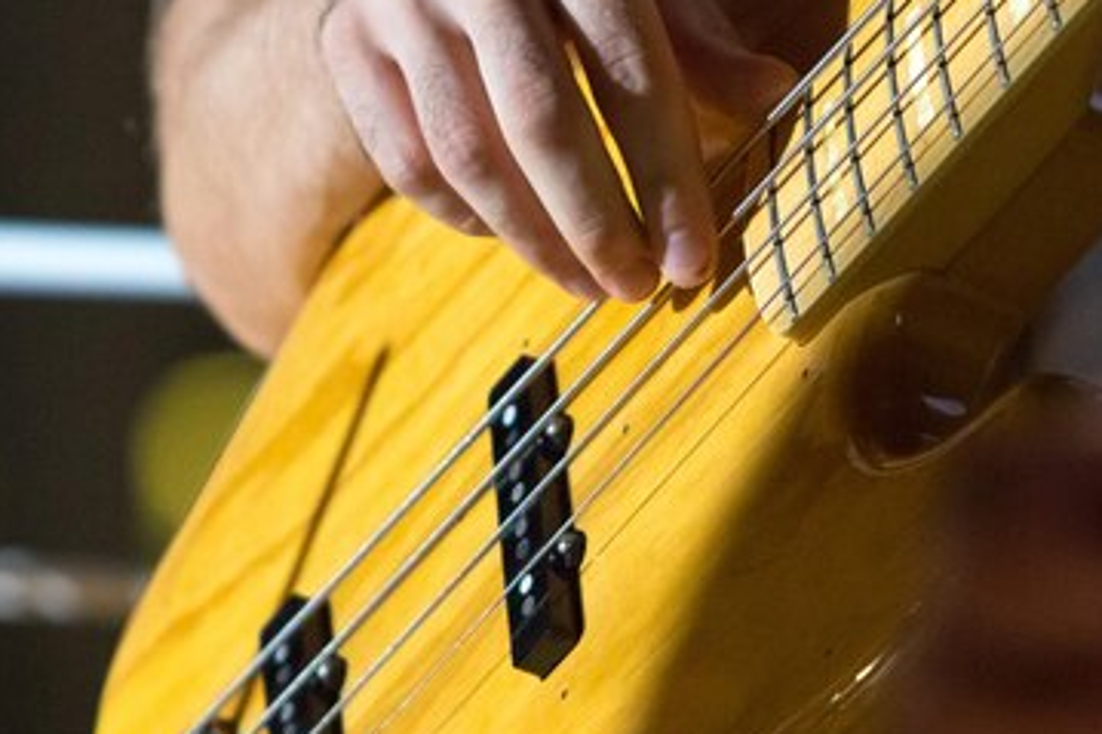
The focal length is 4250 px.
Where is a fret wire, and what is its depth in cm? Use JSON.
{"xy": [814, 188], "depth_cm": 100.0}
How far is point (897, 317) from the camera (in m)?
0.994
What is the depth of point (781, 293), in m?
1.004
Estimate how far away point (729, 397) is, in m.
1.017
